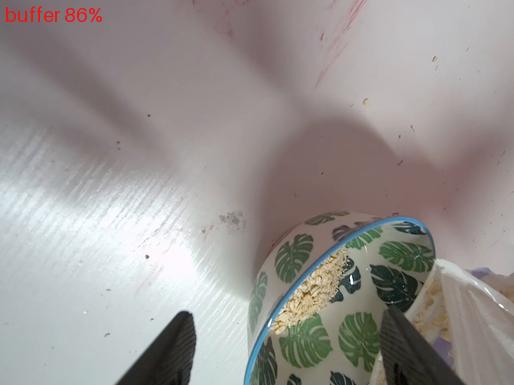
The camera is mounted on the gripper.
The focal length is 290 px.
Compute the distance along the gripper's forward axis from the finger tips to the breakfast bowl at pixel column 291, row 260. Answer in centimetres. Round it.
around 4 centimeters
